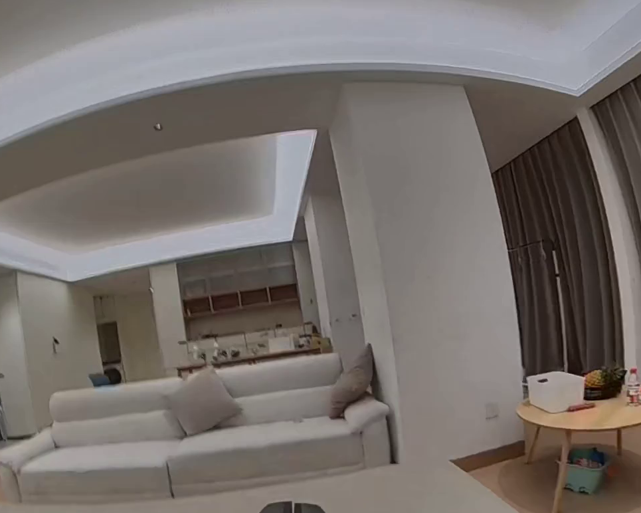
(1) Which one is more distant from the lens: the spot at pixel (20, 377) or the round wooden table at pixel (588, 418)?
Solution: spot at pixel (20, 377)
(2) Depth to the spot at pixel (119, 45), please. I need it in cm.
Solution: 184.6
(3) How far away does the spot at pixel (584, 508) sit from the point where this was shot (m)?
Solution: 1.166
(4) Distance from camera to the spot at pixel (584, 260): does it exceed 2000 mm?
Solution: yep
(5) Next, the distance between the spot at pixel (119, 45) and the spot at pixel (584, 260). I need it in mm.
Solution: 3751
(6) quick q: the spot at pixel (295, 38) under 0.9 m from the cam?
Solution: nope
